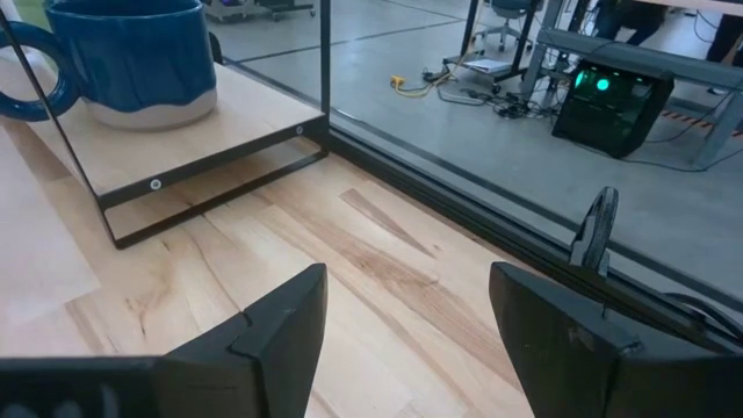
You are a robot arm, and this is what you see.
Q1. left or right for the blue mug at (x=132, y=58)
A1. Left

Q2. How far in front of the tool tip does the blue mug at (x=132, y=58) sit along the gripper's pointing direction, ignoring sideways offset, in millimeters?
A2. Approximately 199 mm

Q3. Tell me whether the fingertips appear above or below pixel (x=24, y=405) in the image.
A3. Above

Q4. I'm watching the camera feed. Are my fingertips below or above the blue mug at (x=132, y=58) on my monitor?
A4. Below

